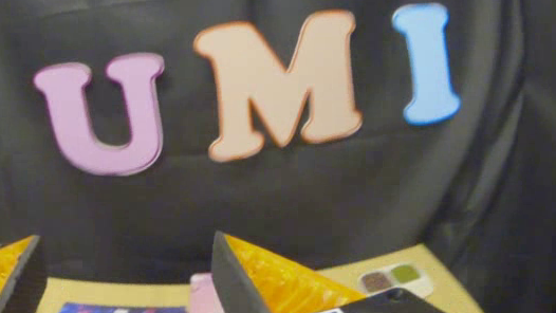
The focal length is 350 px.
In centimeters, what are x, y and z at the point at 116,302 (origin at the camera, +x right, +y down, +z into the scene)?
(-32.3, 40.0, 67.0)

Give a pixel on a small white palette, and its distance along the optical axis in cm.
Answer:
(396, 280), 71.1 cm

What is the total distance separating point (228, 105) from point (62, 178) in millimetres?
477

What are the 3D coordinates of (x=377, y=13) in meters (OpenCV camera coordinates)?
(0.281, -0.380, 0.786)

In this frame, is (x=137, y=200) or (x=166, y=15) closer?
(x=166, y=15)

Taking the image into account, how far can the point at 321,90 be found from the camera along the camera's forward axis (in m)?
0.801

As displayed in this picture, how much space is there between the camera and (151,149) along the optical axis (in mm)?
770

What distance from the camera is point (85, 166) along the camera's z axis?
75.8 cm

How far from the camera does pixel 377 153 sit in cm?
86.9

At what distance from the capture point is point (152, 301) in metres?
0.689

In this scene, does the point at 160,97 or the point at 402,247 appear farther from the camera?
the point at 402,247

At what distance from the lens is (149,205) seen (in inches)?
31.90

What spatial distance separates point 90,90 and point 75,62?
0.088 m

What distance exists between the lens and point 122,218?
81.2cm

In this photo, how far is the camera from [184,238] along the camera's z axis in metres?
0.847

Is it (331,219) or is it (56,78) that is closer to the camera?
(56,78)

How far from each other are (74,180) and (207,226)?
1.205 feet

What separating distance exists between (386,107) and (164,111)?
546 millimetres
